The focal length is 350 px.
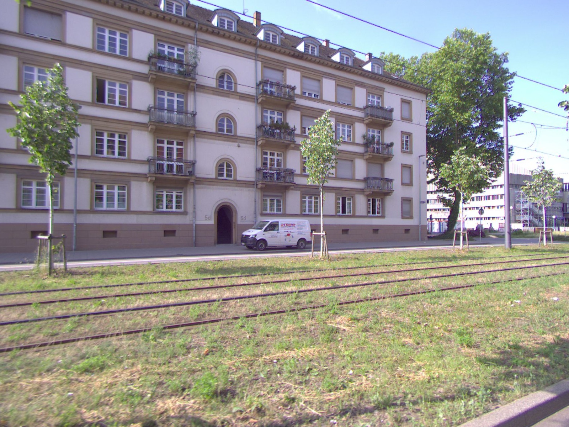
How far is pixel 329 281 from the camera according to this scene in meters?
9.03

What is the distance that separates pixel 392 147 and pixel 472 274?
2526 centimetres

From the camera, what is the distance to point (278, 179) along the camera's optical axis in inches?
1058

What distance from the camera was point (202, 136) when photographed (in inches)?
976

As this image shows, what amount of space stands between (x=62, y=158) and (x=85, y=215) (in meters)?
11.7

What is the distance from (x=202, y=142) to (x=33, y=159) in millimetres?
15055

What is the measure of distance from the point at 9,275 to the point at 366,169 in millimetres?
28108

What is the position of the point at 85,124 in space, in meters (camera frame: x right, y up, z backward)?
(-12.07, 5.17, -21.24)

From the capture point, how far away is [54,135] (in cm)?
1081

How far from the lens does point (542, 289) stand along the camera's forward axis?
787 centimetres

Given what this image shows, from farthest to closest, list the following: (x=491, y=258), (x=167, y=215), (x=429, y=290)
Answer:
(x=167, y=215), (x=491, y=258), (x=429, y=290)

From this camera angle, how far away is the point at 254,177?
2672 centimetres

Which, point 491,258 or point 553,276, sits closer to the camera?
point 553,276

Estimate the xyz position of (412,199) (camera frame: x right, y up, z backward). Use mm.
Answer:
(12994, 1334, -35539)

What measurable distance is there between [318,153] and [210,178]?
1152cm

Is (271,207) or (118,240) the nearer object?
(118,240)

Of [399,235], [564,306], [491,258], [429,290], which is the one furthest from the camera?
[399,235]

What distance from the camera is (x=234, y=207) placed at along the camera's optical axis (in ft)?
84.9

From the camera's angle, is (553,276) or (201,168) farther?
(201,168)

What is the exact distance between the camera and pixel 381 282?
916 cm

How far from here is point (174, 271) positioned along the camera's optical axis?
10.8 meters

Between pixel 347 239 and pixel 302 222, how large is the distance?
8718 millimetres

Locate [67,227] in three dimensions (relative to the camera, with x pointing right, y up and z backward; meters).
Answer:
(-12.79, -0.79, -20.61)
